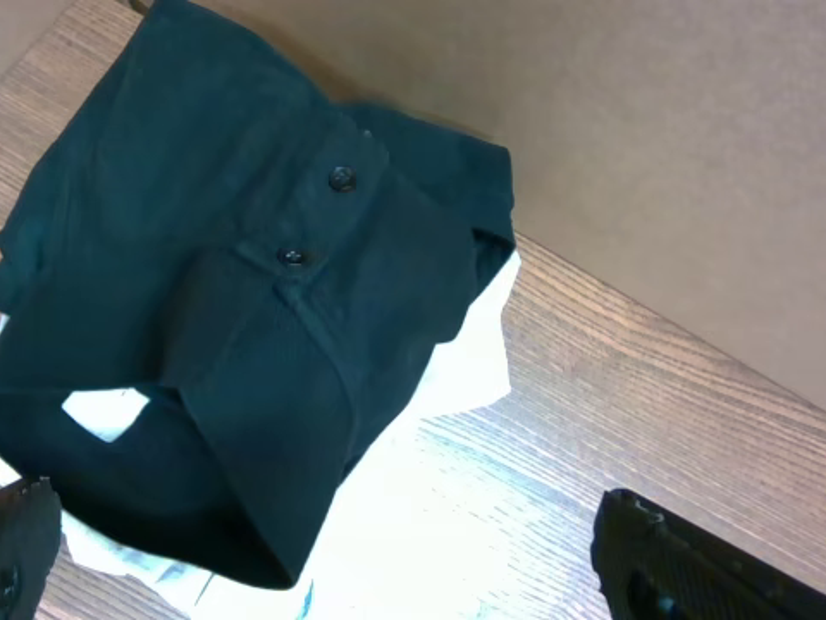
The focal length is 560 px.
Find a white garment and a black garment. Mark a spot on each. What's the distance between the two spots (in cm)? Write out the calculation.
White garment: at (463, 381), depth ≈ 33.0 cm
Black garment: at (257, 233), depth ≈ 22.2 cm
Gap across the image ≈ 12.9 cm
Depth gap = 33.0 - 22.2 = 10.8 cm
Total distance = √(gap across the image² + depth gap²) = √(12.9² + 10.8²) = 16.8 cm
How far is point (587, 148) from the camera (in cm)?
31.6
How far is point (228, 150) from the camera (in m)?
0.244
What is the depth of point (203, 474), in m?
0.237
